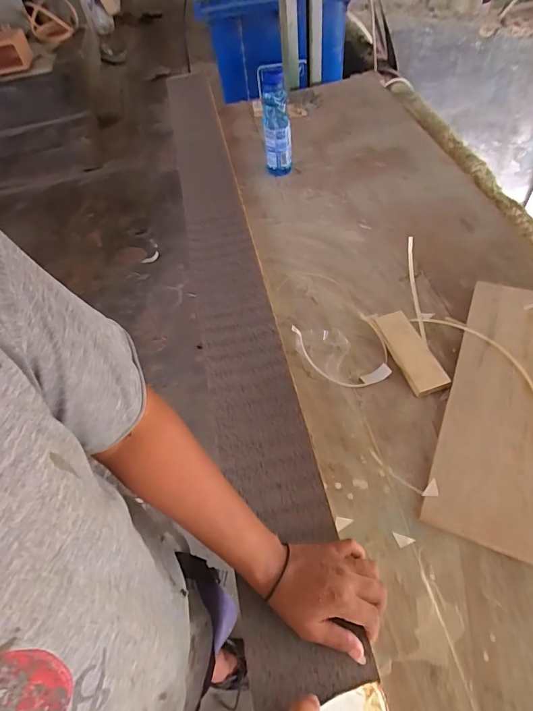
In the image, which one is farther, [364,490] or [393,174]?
[393,174]

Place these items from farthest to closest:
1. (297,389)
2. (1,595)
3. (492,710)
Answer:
(297,389) → (492,710) → (1,595)

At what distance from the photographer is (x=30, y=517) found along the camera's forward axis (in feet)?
0.635

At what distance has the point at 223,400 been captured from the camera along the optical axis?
594 millimetres

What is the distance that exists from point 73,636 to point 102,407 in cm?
15.4

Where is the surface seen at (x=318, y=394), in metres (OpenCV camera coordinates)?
(0.080, 0.061, 0.614)

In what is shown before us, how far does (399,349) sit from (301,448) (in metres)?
0.236

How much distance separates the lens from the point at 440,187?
0.874 metres

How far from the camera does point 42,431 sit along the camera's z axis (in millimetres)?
223

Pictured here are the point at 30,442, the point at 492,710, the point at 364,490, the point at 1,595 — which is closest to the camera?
the point at 1,595

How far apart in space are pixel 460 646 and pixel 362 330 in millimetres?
438

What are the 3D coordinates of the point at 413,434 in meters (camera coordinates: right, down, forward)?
(0.208, 0.111, 0.564)

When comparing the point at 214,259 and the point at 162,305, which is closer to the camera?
the point at 214,259

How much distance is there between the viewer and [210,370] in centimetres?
63.7

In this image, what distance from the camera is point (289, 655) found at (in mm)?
417

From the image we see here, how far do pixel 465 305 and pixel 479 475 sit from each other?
306 millimetres

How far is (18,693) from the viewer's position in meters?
0.193

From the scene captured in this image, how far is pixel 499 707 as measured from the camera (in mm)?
389

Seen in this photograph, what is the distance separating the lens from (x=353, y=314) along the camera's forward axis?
2.295ft

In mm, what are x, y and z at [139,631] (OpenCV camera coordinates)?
(-87, 189, 274)

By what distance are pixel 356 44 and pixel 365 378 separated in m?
2.194

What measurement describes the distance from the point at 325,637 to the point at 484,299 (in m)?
0.557

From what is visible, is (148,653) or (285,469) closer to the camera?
(148,653)
